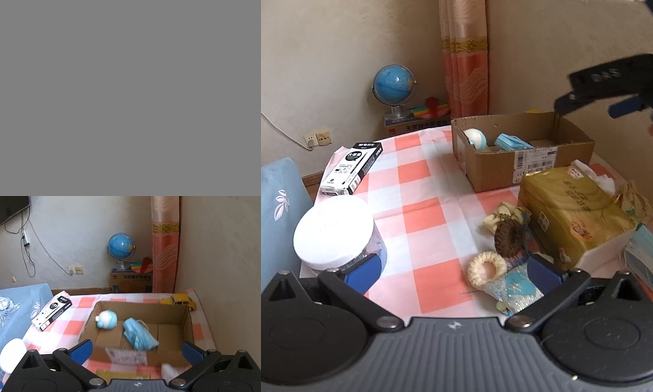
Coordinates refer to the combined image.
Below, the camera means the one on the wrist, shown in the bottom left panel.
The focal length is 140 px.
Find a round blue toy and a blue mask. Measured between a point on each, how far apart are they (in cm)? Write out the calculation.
Round blue toy: pixel (106, 320), depth ~ 32.5 cm
Blue mask: pixel (140, 337), depth ~ 30.2 cm
Difference in the image plane ~ 8.5 cm
Depth difference = 32.5 - 30.2 = 2.3 cm
Distance = sqrt(difference in the image plane**2 + depth difference**2) = sqrt(8.5**2 + 2.3**2) = 8.8 cm
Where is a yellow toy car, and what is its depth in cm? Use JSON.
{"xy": [180, 300], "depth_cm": 38.9}
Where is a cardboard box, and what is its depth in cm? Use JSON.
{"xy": [178, 356], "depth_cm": 23.3}
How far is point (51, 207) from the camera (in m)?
0.849
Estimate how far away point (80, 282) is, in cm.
138.2
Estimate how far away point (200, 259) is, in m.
0.426
